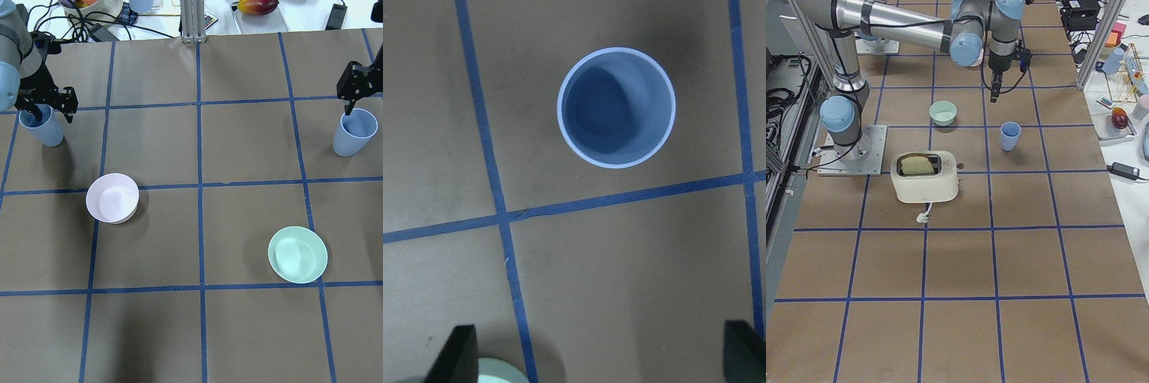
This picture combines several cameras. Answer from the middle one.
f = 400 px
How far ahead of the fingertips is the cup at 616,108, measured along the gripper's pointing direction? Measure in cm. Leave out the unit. 21.5
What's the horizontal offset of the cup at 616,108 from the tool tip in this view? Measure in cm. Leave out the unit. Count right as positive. 3.2
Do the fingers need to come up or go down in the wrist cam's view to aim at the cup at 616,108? up
